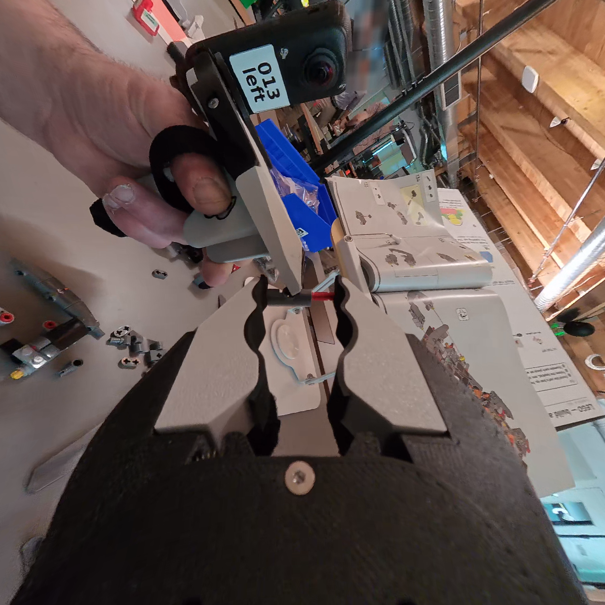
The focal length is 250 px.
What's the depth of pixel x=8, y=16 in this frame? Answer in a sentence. The z-distance from the camera to pixel x=8, y=16 is 13.2 cm.
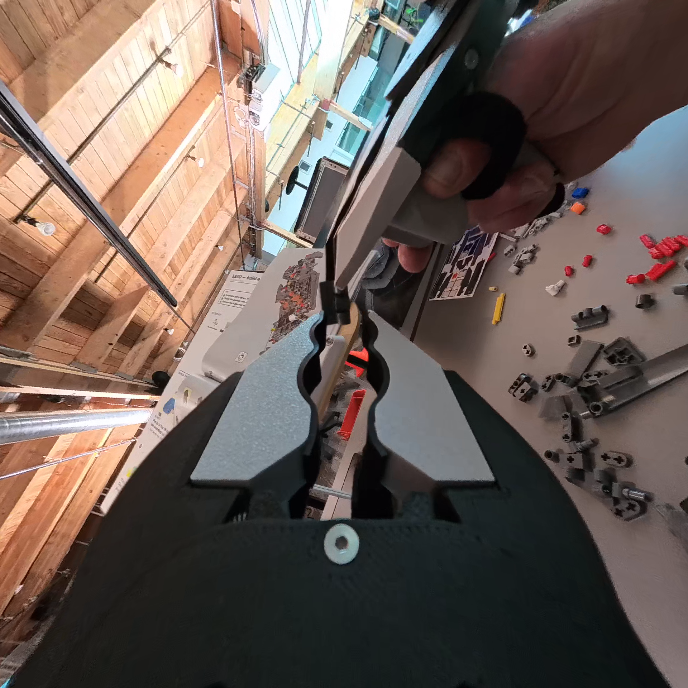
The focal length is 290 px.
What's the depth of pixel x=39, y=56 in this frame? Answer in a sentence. The z-distance from the camera to pixel x=39, y=56 is 209.9 cm.
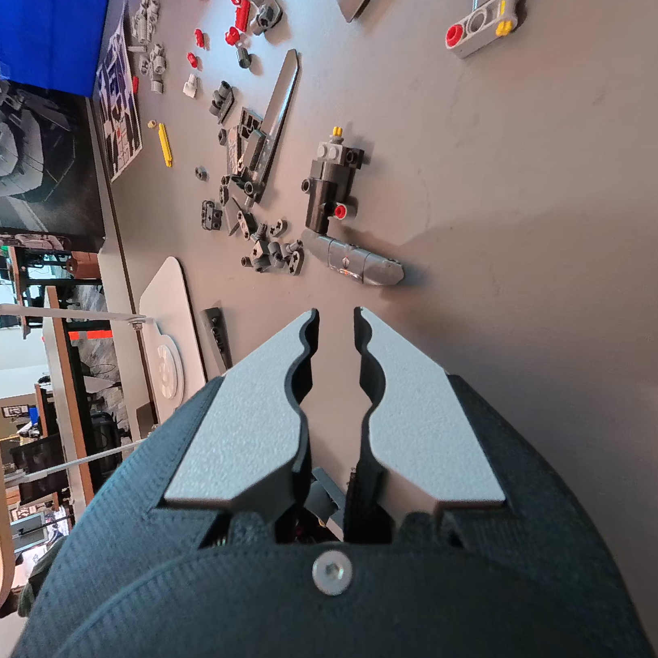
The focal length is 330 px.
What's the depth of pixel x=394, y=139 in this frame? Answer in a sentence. The z-distance from the camera to pixel x=394, y=139 is 15.2 cm.
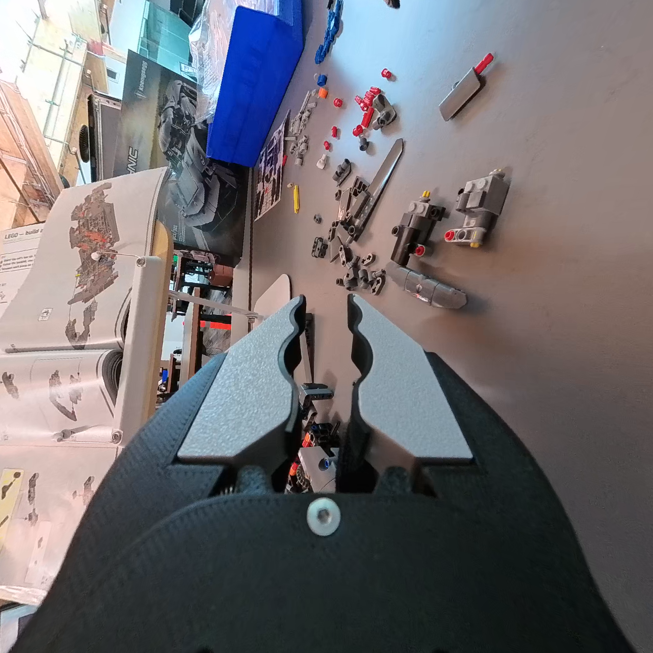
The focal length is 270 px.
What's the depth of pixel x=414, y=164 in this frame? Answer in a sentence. The z-distance from the camera to pixel x=414, y=164 is 20.3 cm.
